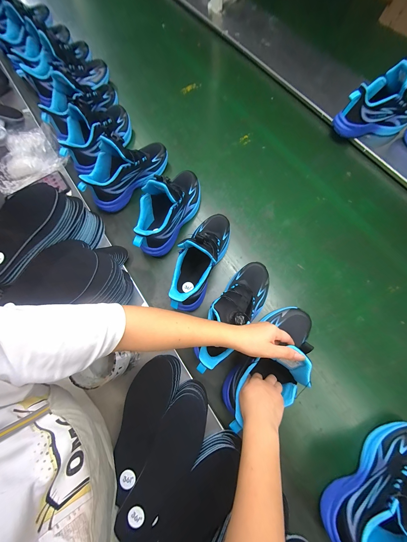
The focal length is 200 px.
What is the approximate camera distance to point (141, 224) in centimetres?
46.8

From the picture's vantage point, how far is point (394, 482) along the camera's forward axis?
328 millimetres

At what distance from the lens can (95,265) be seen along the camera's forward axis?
0.387m

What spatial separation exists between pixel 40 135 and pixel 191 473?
35.62 inches

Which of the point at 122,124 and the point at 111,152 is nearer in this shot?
the point at 111,152

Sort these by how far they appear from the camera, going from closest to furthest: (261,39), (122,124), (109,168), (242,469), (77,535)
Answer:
(77,535) → (242,469) → (109,168) → (122,124) → (261,39)

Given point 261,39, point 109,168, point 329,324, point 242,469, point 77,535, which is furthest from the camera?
point 261,39

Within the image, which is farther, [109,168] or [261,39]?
[261,39]

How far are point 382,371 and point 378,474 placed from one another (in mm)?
195

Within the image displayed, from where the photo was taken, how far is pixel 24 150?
596mm

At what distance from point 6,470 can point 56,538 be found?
7.0 cm

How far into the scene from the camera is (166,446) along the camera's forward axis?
0.364 meters

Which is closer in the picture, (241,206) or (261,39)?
(241,206)

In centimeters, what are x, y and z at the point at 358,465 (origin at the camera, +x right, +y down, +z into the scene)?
(30.7, 38.7, 39.5)

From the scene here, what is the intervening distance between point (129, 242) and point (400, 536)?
0.751 meters

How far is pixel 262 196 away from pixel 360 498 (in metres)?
0.661

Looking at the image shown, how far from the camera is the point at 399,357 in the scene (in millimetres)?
463

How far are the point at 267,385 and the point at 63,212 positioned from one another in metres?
0.537

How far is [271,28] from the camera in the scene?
0.806 meters

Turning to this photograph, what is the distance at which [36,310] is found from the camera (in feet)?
0.716

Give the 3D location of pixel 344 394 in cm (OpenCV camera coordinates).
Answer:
(31.3, 27.4, 44.1)

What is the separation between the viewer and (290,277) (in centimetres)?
51.6

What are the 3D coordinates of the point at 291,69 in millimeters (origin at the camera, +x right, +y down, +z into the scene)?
(328, -754, 743)
